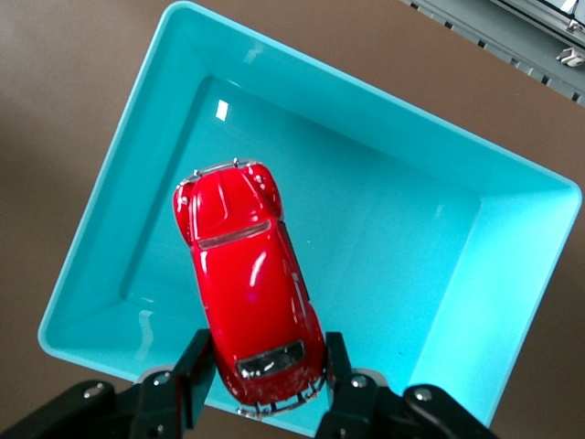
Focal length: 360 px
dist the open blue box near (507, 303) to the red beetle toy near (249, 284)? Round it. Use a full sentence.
The 3D distance between the open blue box near (507, 303) and the red beetle toy near (249, 284) comes to 0.25 meters.

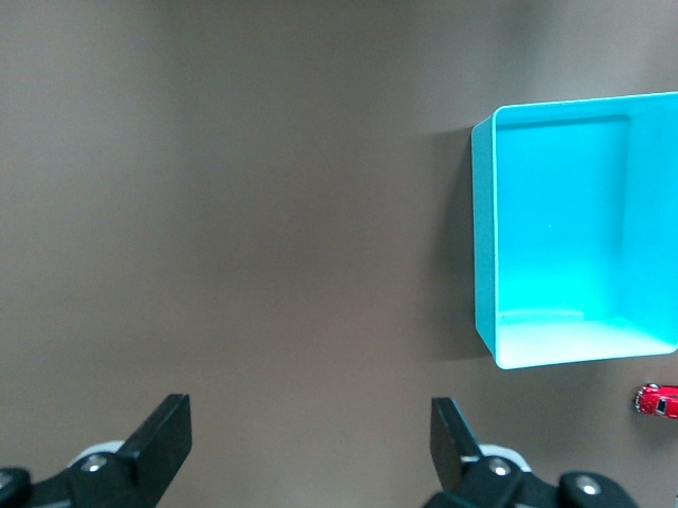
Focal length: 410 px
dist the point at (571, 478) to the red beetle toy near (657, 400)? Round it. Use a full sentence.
The 3D distance between the point at (571, 478) and the red beetle toy near (657, 400) comes to 0.70 meters.

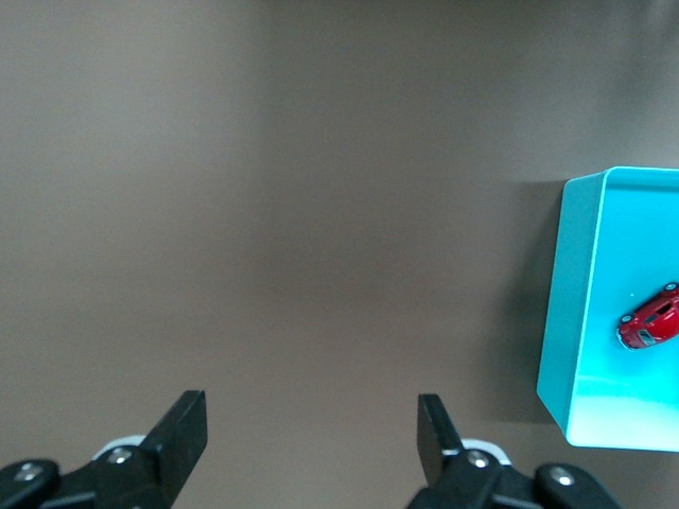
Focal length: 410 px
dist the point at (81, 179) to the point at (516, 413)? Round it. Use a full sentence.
The 3D distance between the point at (81, 179) and the point at (516, 413) comes to 0.67 meters.

